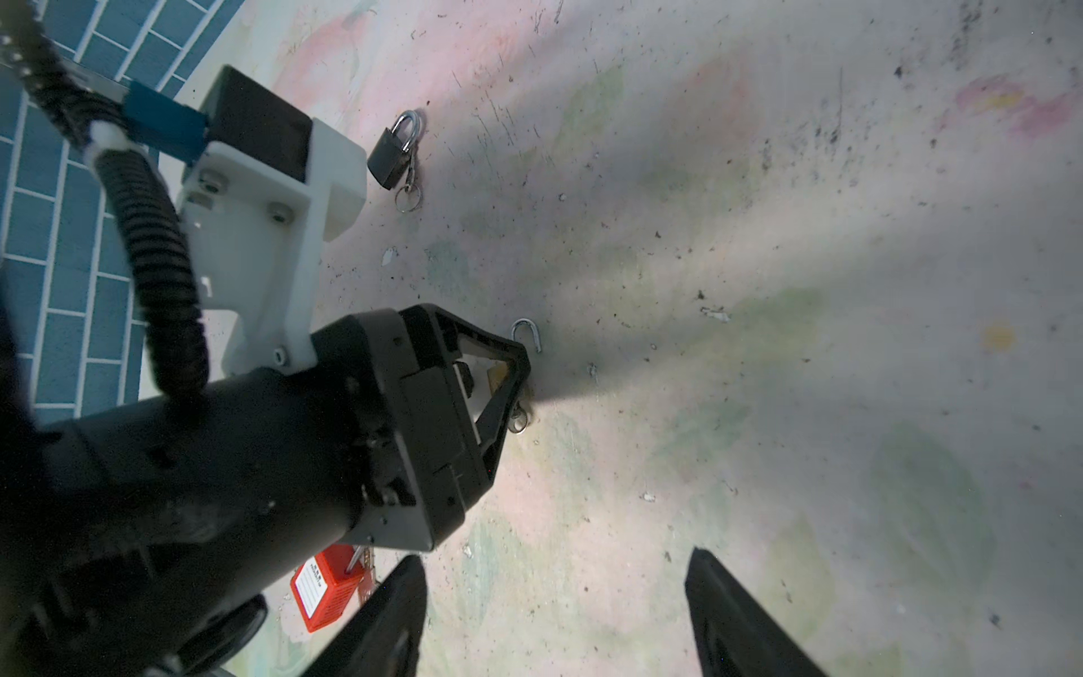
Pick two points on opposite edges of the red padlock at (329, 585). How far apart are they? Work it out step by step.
True size ≈ 5.9 cm
Endpoints: (298, 606), (371, 559)
Size in the image = √((371 − 298)² + (606 − 559)²) = 87 px
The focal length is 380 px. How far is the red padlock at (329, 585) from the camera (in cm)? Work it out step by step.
Depth = focal length × true size ÷ size in the image = 380 × 5.9 ÷ 87 = 25.8 cm
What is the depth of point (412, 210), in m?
0.268
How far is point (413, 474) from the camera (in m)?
0.103
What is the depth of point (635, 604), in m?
0.165
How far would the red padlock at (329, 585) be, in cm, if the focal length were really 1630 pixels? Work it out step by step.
Depth = focal length × true size ÷ size in the image = 1630 × 5.9 ÷ 87 = 110.5 cm
